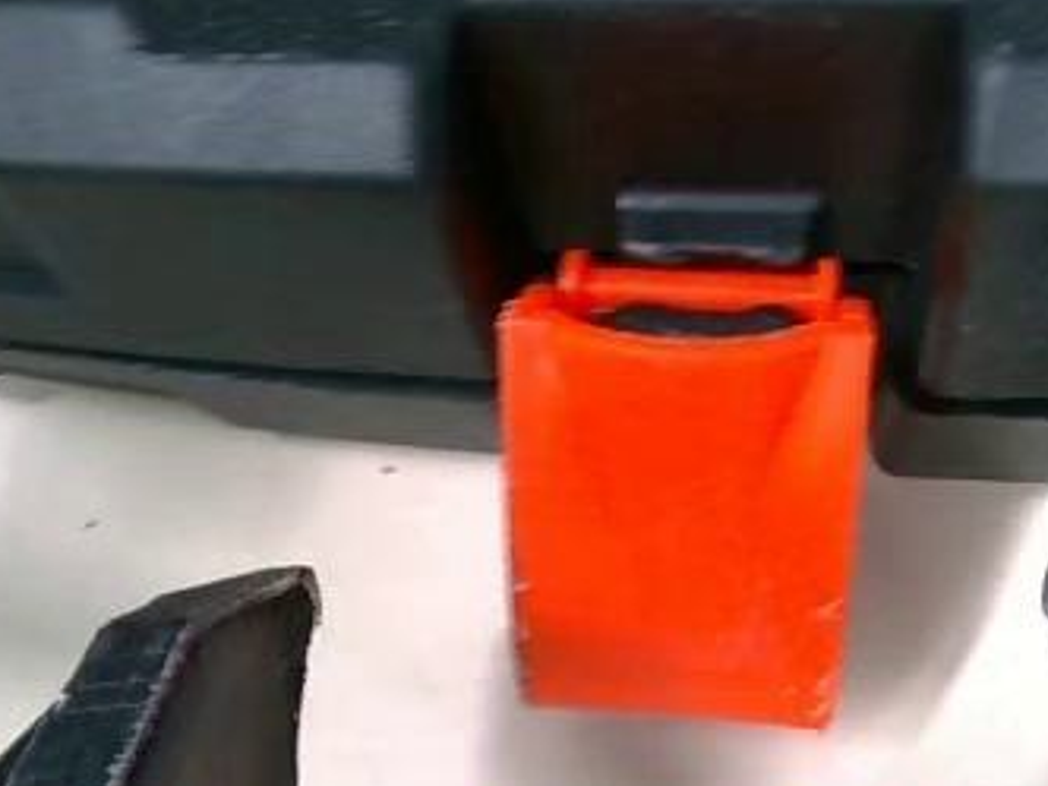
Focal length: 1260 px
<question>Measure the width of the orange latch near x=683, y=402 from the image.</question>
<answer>2.7 cm</answer>
